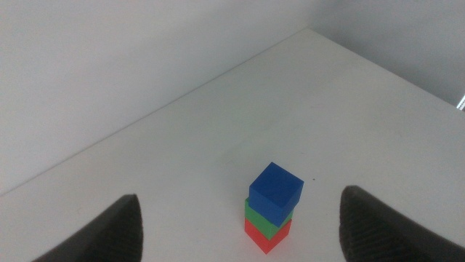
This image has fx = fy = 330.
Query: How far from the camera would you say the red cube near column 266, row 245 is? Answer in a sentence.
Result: The red cube near column 266, row 245 sits 482 mm from the camera.
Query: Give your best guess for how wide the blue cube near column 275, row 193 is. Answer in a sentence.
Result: The span of the blue cube near column 275, row 193 from edge to edge is 60 mm.
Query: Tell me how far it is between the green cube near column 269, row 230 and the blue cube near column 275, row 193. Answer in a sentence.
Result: The green cube near column 269, row 230 and the blue cube near column 275, row 193 sit about 74 mm from each other.
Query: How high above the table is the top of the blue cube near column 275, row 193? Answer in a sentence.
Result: The top of the blue cube near column 275, row 193 is 164 mm above the table.
